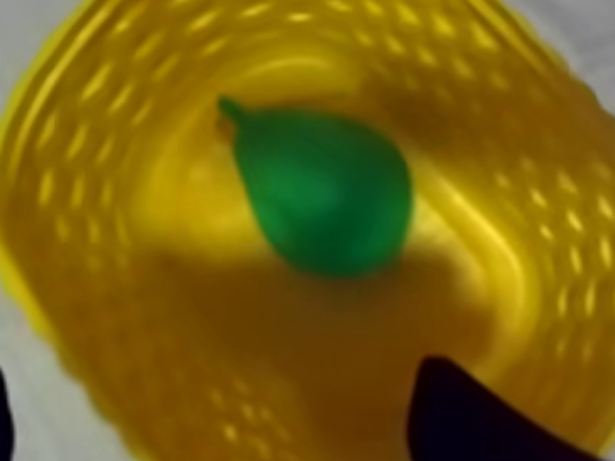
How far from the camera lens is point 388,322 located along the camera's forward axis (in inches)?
11.61

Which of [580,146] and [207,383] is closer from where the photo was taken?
[580,146]

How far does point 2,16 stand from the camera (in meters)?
0.321

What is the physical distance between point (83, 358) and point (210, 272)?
0.361 ft

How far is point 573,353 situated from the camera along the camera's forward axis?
0.712 feet

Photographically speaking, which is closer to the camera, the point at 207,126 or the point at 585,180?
the point at 585,180

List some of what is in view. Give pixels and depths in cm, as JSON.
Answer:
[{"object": "yellow basket", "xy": [88, 138], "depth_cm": 25.0}, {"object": "green pear", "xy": [326, 187], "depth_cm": 26.7}]

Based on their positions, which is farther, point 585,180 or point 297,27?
point 297,27

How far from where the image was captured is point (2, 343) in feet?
1.010

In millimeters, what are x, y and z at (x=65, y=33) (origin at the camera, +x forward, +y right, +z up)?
(201, -79, 66)

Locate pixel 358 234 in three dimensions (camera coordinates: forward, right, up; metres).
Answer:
(0.274, 0.021, -0.002)

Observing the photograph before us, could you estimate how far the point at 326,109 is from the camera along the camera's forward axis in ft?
0.996

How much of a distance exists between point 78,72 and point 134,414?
0.121 m

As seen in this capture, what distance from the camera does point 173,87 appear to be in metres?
0.288

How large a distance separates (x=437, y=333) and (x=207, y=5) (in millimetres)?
173

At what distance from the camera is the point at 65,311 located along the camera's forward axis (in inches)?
8.12

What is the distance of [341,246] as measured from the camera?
0.276 metres

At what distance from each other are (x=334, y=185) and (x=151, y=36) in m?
0.094
